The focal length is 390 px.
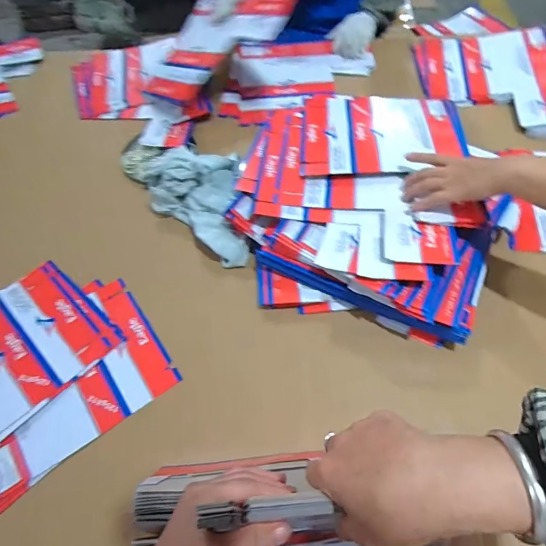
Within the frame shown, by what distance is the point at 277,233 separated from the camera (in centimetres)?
64.5

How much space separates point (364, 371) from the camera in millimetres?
656

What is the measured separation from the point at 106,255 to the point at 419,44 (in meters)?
1.133

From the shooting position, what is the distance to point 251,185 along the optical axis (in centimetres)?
69.6

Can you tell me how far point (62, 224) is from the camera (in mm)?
1164

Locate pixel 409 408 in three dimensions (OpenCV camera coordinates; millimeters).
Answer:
(224, 222, 641)

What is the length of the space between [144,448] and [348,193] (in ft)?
1.723

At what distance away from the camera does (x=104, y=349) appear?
0.635 metres

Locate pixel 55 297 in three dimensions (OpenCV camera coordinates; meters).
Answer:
(-0.402, 0.044, 0.724)

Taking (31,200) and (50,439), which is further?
(31,200)

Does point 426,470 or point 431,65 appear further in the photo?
point 431,65

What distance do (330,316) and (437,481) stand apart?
0.461m

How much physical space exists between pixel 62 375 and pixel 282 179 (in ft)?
1.604

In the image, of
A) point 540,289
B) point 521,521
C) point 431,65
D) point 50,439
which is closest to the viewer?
point 521,521

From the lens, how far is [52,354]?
0.635 meters

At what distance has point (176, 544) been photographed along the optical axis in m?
0.295

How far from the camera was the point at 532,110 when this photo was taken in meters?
0.870

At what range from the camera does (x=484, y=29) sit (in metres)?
1.444

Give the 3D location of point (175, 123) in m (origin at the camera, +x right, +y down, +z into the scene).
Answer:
(-0.229, -0.351, 0.919)

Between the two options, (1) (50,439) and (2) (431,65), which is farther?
(2) (431,65)

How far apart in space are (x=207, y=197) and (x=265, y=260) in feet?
0.586

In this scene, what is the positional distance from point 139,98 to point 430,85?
28.81 inches

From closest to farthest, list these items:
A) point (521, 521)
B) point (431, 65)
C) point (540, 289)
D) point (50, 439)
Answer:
point (521, 521) < point (50, 439) < point (540, 289) < point (431, 65)
